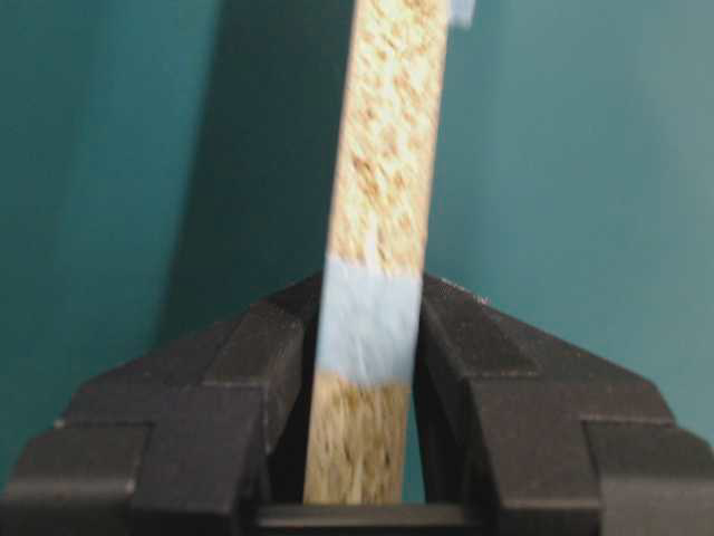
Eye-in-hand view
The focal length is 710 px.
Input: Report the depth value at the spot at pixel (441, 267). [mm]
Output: 172
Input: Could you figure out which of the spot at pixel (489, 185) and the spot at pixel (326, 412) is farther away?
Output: spot at pixel (489, 185)
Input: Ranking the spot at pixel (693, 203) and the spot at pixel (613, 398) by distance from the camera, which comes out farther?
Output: spot at pixel (693, 203)
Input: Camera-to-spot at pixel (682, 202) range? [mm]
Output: 162
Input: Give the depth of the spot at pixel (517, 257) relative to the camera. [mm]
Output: 169
